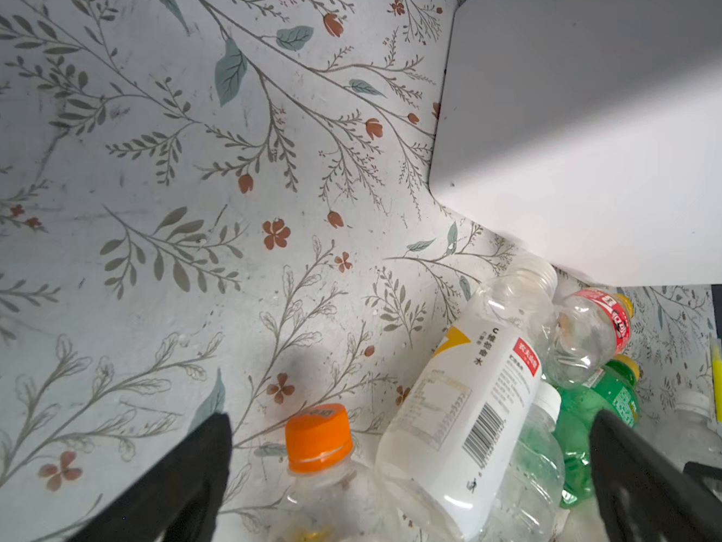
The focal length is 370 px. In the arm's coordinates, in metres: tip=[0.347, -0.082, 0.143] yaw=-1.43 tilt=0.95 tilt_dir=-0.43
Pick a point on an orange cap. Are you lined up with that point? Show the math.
Orange cap: at (319, 442)
Going straight down, the gripper lands at: (256, 390)
Gap right in the picture: about 0.019 m
Gap up in the picture: about -0.019 m
Picture right, in the arm's axes = (cos(yaw), sin(yaw)) = (cos(-1.43), sin(-1.43)) = (0.140, -0.990)
Picture up, in the arm's axes = (-sin(yaw), cos(yaw)) = (0.990, 0.140)
Move = gap right * picture right + gap up * picture up = 0.019 * (0.140, -0.990) + (-0.019) * (0.990, 0.140) = (-0.016, -0.021) m
New position = tip + move = (0.347, -0.082) + (-0.016, -0.021) = (0.331, -0.103) m
Length of the move = sqrt((-0.016)^2 + (-0.021)^2) = 0.026 m
Lined up (within 0.02 m)? 0.026 >= 0.02, so no
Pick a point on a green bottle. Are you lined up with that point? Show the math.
Green bottle: at (606, 392)
Going straight down, the gripper lands at: (256, 390)
Gap right in the picture: about 0.271 m
Gap up in the picture: about -0.018 m
Picture right, in the arm's axes = (cos(yaw), sin(yaw)) = (cos(-1.43), sin(-1.43)) = (0.140, -0.990)
Picture up, in the arm's axes = (-sin(yaw), cos(yaw)) = (0.990, 0.140)
Move = gap right * picture right + gap up * picture up = 0.271 * (0.140, -0.990) + (-0.018) * (0.990, 0.140) = (0.020, -0.271) m
New position = tip + move = (0.347, -0.082) + (0.020, -0.271) = (0.367, -0.353) m
Length of the move = sqrt(0.020^2 + (-0.271)^2) = 0.272 m
Lined up (within 0.02 m)? 0.272 >= 0.02, so no
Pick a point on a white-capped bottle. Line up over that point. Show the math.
White-capped bottle: at (450, 437)
Going straight down, the gripper lands at: (256, 390)
Gap right in the picture: about 0.081 m
Gap up in the picture: about -0.023 m
Picture right, in the arm's axes = (cos(yaw), sin(yaw)) = (cos(-1.43), sin(-1.43)) = (0.140, -0.990)
Picture up, in the arm's axes = (-sin(yaw), cos(yaw)) = (0.990, 0.140)
Move = gap right * picture right + gap up * picture up = 0.081 * (0.140, -0.990) + (-0.023) * (0.990, 0.140) = (-0.011, -0.083) m
New position = tip + move = (0.347, -0.082) + (-0.011, -0.083) = (0.336, -0.165) m
Length of the move = sqrt((-0.011)^2 + (-0.083)^2) = 0.084 m
Lined up to begin with (within 0.02 m)? 0.084 >= 0.02, so no
